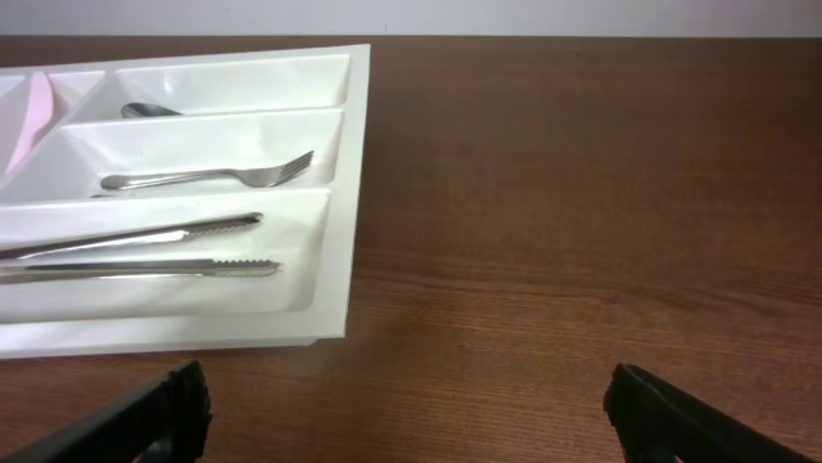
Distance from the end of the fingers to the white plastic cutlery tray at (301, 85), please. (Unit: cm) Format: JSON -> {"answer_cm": 40.3}
